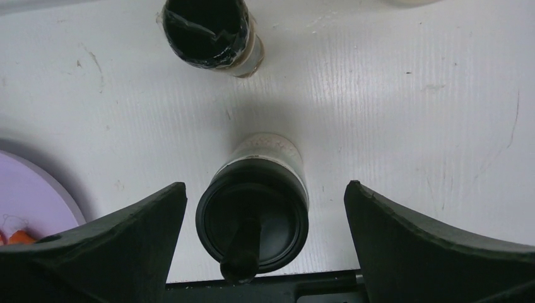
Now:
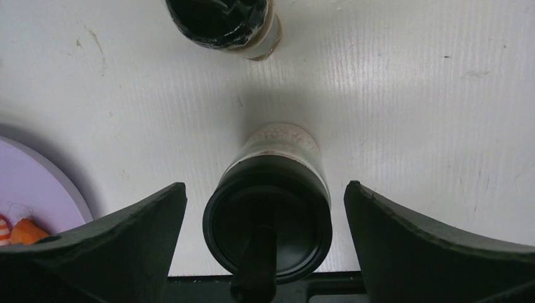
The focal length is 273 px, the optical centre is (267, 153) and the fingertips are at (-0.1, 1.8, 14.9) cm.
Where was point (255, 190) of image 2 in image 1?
[241, 186]
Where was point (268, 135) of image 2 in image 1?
[254, 143]
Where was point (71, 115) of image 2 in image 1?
[69, 130]
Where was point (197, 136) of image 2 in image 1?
[188, 146]
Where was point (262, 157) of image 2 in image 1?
[248, 160]
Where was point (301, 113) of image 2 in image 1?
[283, 124]
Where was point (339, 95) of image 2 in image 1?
[317, 107]
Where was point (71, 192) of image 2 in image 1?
[69, 202]
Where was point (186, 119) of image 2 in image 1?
[178, 131]
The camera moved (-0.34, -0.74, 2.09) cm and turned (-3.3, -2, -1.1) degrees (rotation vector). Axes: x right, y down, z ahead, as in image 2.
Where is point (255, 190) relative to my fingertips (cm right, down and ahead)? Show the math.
Match in image 1: (241, 186)
Lens distortion: small
With the camera's turn undone = (241, 186) rotated by (3.3, 2, 1.1) degrees = (250, 170)
Shift in y = 170 - 190 = -20 px
Pixels from centre = 170 - 153 = 17 px
Depth = (focal length * move down - pixels from centre * move ahead) / shift = (273 * (-0.74) - 17 * 2.09) / (-20) = (-202.02 - 35.53) / (-20) = -237.55 / (-20) = 11.9 cm
Right of the camera = (x - centre x) * depth / focal length = (255 - 267) * 11.9 / 273 = -0.5 cm
Down from the camera = (y - centre y) * depth / focal length = (190 - 153) * 11.9 / 273 = 1.6 cm
From the fingertips = (right, down, depth) - fingertips = (-0.5, 1.6, 11.9) - (-0.1, 1.8, 14.9) = (-0.4, -0.2, -3.0) cm
Is that point where the fingertips would close? no
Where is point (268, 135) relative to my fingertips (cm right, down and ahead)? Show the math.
Match in image 1: (254, 143)
Lens distortion: small
With the camera's turn undone = (254, 143) rotated by (3.3, 2, 1.1) degrees = (264, 127)
Shift in y = 127 - 135 = -8 px, too small to triangulate
Depth: about 19.3 cm
Right of the camera = (x - centre x) * depth / focal length = (268 - 267) * 19.3 / 273 = 0.1 cm
Down from the camera = (y - centre y) * depth / focal length = (135 - 153) * 19.3 / 273 = -1.3 cm
From the fingertips = (right, down, depth) - fingertips = (0.1, -1.3, 19.3) - (-0.1, 1.8, 14.9) = (0.2, -3.1, 4.4) cm
Is that point where the fingertips would close? no
